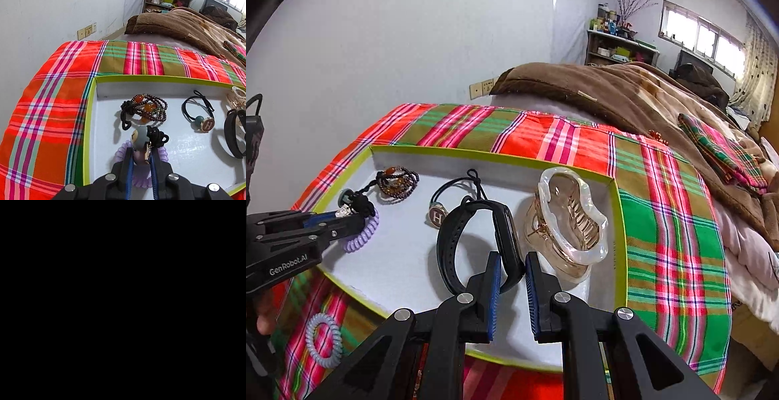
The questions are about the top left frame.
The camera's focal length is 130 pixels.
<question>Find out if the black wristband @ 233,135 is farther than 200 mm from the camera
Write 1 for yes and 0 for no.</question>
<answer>0</answer>
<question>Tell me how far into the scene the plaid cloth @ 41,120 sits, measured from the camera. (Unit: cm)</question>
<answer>about 15.0 cm</answer>
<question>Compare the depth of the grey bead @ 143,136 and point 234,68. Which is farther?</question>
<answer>point 234,68</answer>
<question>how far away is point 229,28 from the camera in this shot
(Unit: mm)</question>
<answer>about 1393 mm</answer>
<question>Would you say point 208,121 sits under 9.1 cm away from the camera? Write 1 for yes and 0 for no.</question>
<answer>0</answer>
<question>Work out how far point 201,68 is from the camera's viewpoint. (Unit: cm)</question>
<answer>about 23.5 cm</answer>
